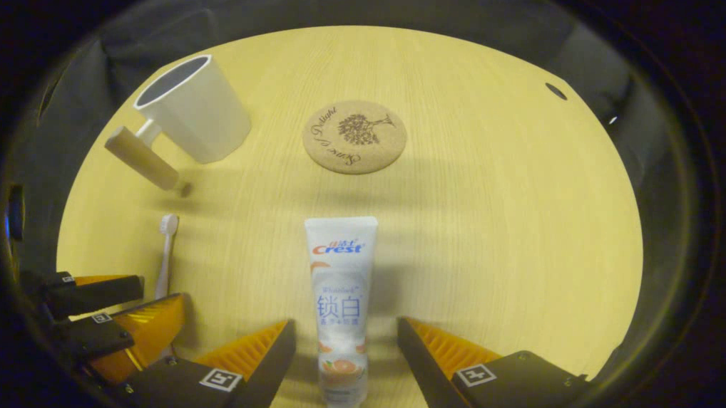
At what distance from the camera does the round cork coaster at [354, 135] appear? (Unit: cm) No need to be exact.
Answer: 19 cm
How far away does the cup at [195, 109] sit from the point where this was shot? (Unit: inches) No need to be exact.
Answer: 5 in
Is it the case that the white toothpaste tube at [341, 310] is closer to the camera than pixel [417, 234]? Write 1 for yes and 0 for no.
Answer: 1
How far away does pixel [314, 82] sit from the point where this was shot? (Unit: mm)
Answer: 226 mm
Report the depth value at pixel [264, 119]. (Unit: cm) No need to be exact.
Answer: 20 cm
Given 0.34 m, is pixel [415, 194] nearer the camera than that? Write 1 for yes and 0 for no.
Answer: 1
